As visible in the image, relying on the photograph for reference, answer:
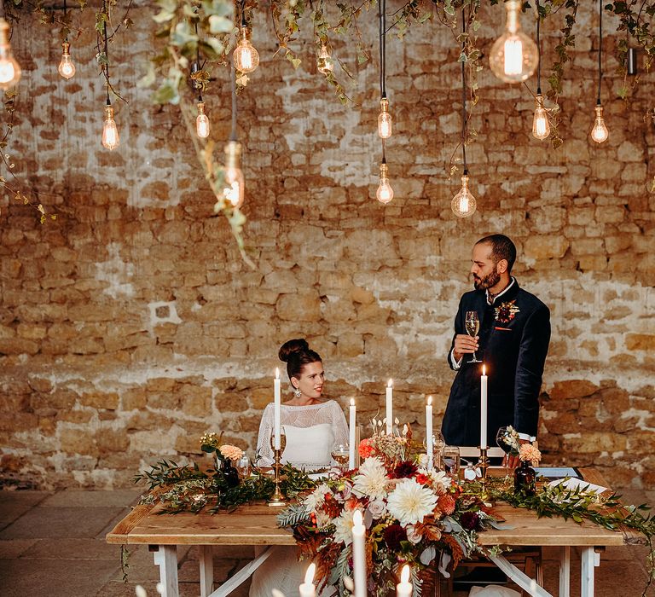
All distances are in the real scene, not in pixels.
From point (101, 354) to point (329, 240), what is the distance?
1.96 m

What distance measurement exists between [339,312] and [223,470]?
2.50m

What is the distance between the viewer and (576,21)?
518cm

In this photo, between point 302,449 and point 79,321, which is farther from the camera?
point 79,321

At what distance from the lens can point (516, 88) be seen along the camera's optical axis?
5.21 meters

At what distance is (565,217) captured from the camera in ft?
17.1

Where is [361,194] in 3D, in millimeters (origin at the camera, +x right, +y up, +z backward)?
(250, 769, -5324)

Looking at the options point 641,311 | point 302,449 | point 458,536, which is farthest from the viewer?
point 641,311

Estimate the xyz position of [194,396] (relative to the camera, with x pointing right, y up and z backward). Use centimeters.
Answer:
(-102, -75, -548)

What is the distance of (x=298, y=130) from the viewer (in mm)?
5359

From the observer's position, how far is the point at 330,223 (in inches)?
211

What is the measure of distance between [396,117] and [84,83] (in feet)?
7.82

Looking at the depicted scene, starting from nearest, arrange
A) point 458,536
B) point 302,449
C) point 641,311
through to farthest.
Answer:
1. point 458,536
2. point 302,449
3. point 641,311

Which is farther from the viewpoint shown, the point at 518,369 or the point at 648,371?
the point at 648,371

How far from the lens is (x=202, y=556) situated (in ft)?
11.1

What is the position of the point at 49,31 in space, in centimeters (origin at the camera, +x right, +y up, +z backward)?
(-211, 203, -545)

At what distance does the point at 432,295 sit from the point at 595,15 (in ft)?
7.57

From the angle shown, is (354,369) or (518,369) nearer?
(518,369)

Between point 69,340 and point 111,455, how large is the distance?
948 mm

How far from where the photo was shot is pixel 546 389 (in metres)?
5.23

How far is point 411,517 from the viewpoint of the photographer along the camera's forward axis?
7.74 ft

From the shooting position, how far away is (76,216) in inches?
217

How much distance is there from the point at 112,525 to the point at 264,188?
2.60 meters
